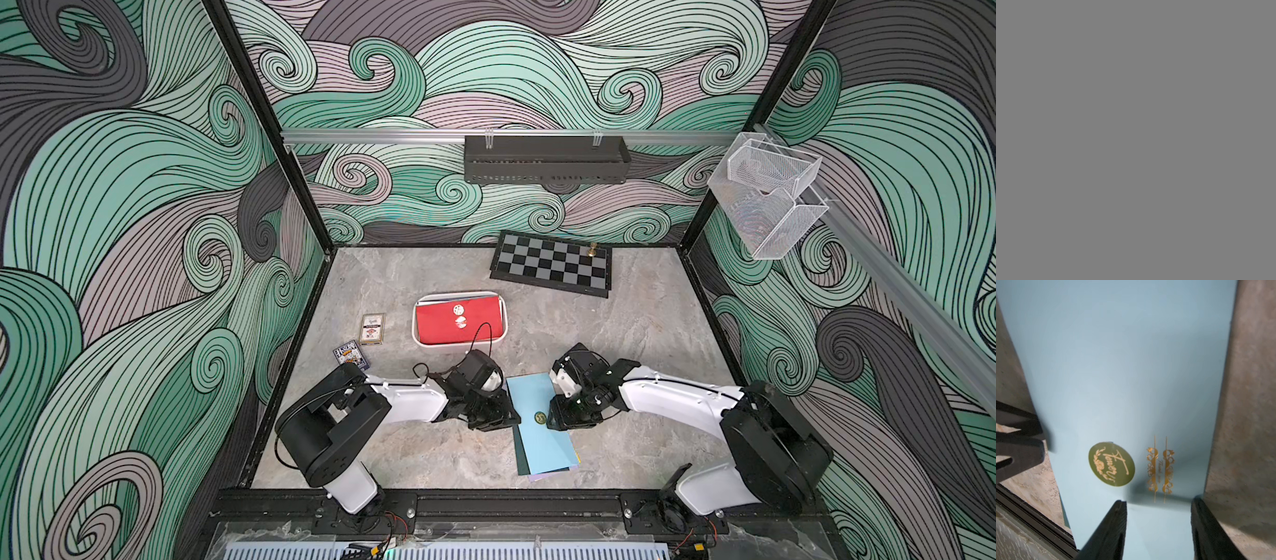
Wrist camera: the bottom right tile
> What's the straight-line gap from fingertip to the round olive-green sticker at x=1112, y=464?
Around 3.8cm.
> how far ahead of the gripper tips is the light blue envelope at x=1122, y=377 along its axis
Around 1.6cm.
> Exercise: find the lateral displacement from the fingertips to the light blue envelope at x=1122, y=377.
Left by 1.8cm.
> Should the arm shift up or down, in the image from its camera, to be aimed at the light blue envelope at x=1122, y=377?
Up.
